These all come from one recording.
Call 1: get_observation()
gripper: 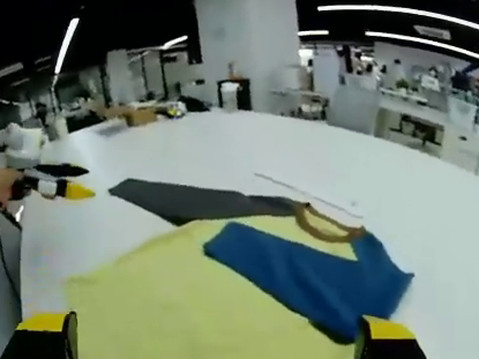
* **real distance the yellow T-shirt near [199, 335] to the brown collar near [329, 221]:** 290 mm
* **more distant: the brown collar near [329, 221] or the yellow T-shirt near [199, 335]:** the brown collar
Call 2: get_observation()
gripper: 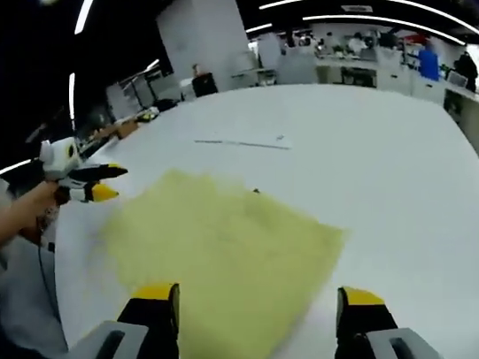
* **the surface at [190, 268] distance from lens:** 195 mm
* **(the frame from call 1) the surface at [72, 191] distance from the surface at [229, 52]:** 3109 mm
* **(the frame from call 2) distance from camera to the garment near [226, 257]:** 192 mm
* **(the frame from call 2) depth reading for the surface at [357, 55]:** 2565 mm
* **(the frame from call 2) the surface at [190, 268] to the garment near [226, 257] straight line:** 47 mm
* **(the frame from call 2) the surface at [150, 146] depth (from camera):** 651 mm
